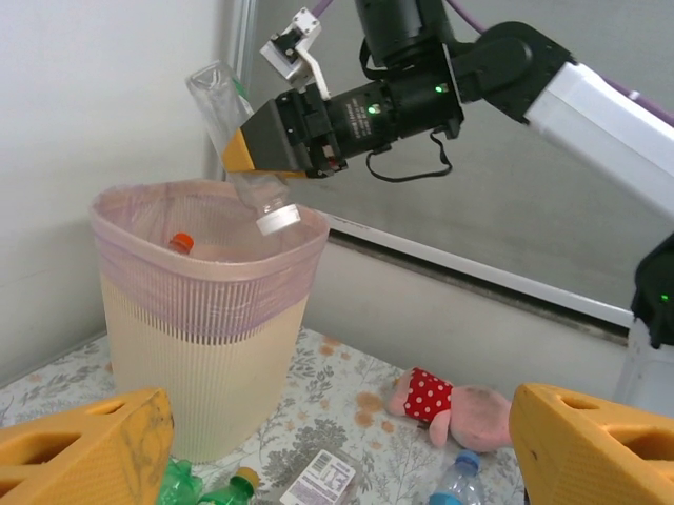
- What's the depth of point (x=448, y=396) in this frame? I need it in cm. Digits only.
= 64.5
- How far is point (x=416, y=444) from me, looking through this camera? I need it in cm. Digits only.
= 62.5
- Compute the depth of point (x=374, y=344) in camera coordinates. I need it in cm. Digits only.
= 95.8
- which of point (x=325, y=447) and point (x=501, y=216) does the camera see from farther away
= point (x=501, y=216)
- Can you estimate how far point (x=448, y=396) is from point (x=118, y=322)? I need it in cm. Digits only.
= 48.2
